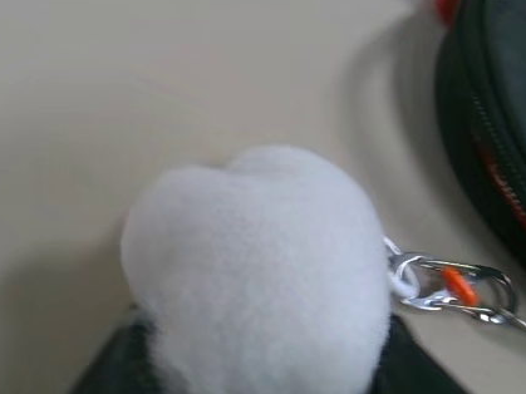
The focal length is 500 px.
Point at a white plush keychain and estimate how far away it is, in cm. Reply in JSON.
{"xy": [255, 257], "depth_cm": 7.0}
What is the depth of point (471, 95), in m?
0.136
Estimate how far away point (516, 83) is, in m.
0.135
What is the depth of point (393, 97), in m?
0.158
